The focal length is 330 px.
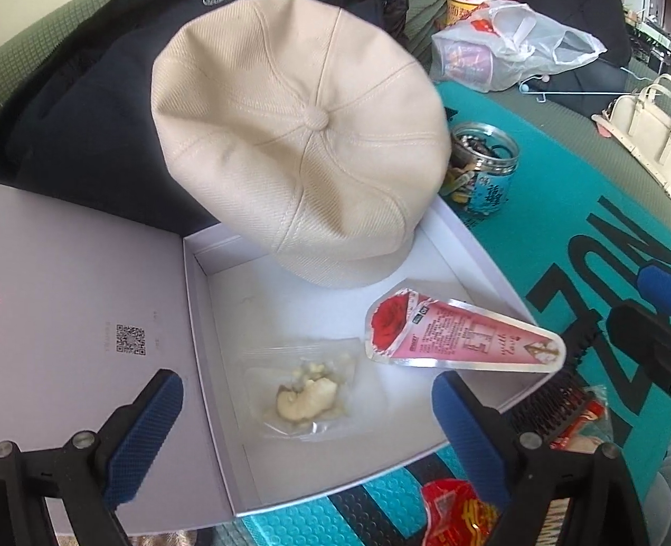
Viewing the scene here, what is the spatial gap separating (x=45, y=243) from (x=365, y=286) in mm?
258

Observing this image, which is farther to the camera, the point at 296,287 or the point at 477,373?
the point at 296,287

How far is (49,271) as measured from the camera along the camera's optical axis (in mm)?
144

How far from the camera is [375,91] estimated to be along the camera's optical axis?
0.232 meters

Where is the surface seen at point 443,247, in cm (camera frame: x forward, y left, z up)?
(29.2, -10.2, 2.4)

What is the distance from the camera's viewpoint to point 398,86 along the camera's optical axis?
0.225 meters

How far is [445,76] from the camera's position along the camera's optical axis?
1.806 ft

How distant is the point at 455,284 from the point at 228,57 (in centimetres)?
26.7

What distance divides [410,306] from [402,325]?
0.057ft

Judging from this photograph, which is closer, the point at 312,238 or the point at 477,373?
the point at 312,238

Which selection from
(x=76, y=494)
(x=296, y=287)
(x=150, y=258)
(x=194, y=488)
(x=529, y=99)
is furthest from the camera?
(x=529, y=99)

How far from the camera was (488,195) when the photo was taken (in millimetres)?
308

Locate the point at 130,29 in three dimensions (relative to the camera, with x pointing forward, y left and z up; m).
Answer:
(0.234, 0.225, 0.280)

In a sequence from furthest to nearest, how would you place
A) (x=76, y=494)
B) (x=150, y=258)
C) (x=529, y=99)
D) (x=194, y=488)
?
(x=529, y=99)
(x=150, y=258)
(x=194, y=488)
(x=76, y=494)

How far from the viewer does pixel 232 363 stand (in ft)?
0.820

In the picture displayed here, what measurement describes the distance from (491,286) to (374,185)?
0.399 ft

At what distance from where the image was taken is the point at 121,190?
19.9 cm

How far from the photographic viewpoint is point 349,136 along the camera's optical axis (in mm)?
237

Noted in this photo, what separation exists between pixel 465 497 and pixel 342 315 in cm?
17.6

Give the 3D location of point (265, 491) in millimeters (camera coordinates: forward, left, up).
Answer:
(188, 46, -155)

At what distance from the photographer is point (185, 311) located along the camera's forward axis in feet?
0.700

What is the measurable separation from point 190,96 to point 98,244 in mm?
122

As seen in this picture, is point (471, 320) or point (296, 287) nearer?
point (471, 320)
